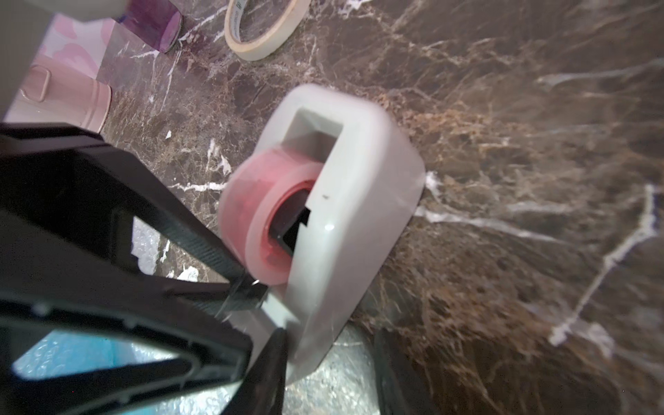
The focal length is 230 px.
Tell me whether the jaws would still fall short of the dark purple bottle once pushed 20 cm along their axis.
A. Yes
B. No
A. Yes
Would the hand remain short of the pale tape roll at (252, 51) following a 20 cm forward move along its axis?
A. No
B. Yes
A. No
The dark purple bottle sideways from the fingers: how far?
A. 20.1 cm to the left
B. 20.1 cm to the right
A. 20.1 cm to the left
alignment move for the pale tape roll at (252, 51)?
A. 6.2 cm to the left and 10.9 cm up
B. 6.2 cm to the left and 10.9 cm down
C. 6.2 cm to the right and 10.9 cm down
D. 6.2 cm to the right and 10.9 cm up
A. 6.2 cm to the left and 10.9 cm up
